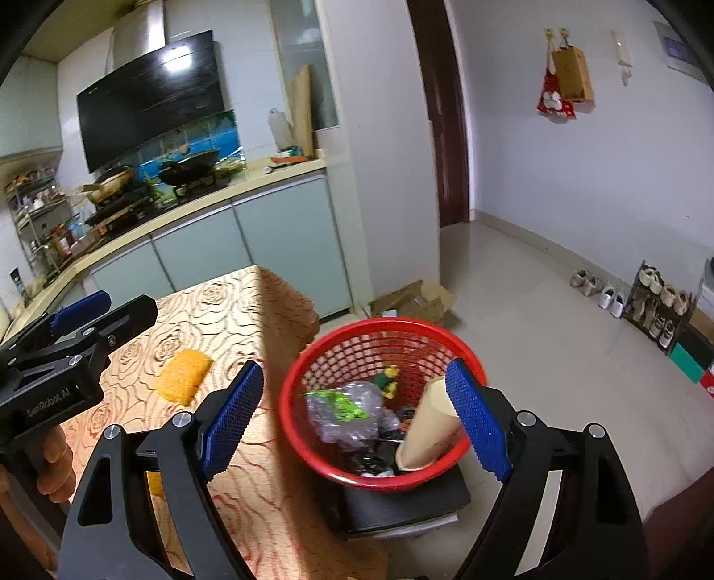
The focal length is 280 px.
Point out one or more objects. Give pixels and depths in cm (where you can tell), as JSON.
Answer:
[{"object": "round red plastic mesh basket", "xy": [357, 339]}, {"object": "tan paper cup", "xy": [428, 428], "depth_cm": 21.5}]

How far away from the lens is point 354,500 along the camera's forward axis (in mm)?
303

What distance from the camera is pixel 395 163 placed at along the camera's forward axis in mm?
824

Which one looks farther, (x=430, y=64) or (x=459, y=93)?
(x=459, y=93)

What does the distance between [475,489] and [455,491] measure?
0.50 metres

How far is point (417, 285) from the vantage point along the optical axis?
1.11 meters

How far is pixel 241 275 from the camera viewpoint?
491 millimetres

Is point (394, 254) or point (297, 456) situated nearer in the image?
point (297, 456)

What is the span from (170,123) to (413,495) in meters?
1.67

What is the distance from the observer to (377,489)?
173mm

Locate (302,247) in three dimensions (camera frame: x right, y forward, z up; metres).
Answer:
(-0.220, 1.130, 0.192)

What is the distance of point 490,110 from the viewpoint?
1.51 m

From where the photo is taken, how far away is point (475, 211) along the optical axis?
2.17 meters

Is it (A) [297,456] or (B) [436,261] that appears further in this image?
(B) [436,261]

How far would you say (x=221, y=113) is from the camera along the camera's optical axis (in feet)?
3.67

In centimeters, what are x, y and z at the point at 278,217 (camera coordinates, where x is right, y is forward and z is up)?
(-30.0, 102.4, 29.9)

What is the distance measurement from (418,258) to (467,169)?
143.3cm

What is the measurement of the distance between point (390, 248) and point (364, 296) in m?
0.27
